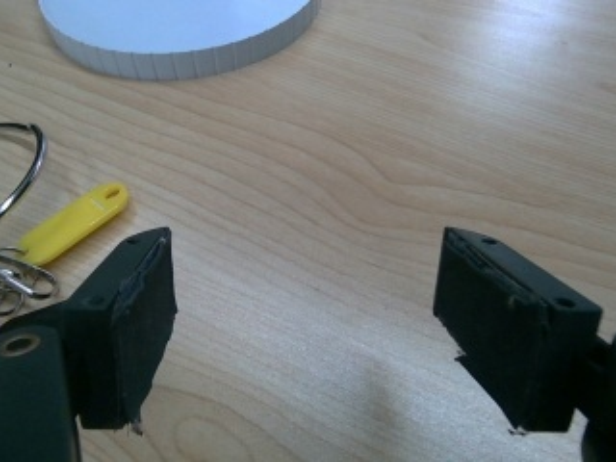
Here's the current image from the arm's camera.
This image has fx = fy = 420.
viewer distance to the yellow tag (cm):
16
